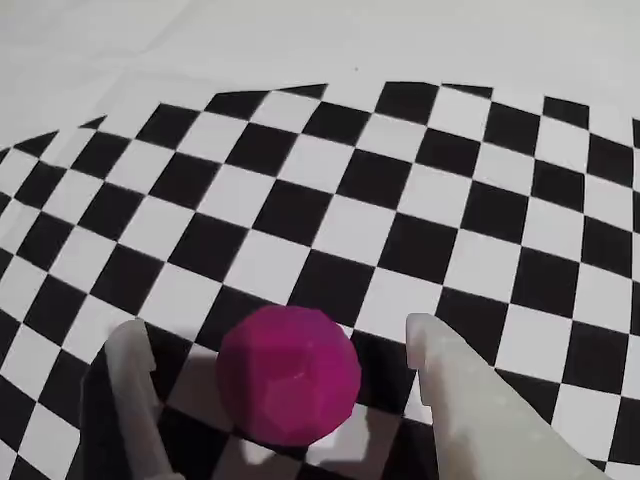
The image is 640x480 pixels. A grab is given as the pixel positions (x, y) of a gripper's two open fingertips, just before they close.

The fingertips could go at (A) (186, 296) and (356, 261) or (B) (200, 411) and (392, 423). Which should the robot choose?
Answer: B

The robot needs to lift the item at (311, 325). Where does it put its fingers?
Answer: [[190, 426], [397, 353]]

